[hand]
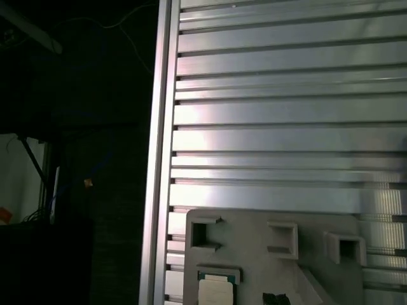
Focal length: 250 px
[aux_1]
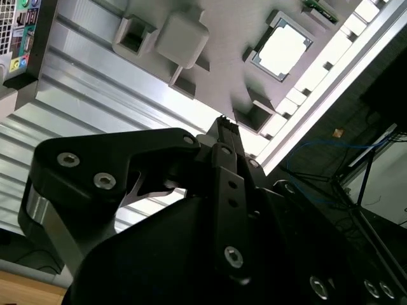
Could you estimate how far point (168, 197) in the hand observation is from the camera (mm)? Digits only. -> 352
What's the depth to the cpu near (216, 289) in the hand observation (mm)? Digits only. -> 319
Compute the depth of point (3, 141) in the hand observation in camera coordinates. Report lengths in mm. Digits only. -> 1165
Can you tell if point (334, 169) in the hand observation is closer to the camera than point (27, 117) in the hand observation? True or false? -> True
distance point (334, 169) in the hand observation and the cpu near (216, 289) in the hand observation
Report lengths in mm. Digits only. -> 219
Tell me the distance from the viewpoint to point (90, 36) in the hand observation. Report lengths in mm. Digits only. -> 1317
